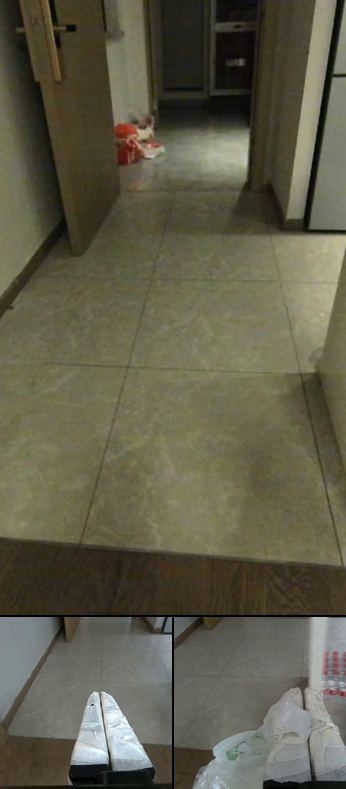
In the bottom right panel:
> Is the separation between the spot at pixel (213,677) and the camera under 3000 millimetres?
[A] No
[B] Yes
[B]
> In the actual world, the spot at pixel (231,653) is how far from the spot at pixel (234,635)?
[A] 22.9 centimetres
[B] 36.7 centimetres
[B]
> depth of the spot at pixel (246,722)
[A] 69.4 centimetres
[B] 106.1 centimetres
[B]
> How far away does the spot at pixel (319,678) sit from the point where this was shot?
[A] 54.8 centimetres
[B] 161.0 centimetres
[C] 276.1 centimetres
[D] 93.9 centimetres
[A]
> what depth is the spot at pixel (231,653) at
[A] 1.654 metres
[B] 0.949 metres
[A]
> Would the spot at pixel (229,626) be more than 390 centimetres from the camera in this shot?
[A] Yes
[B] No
[B]
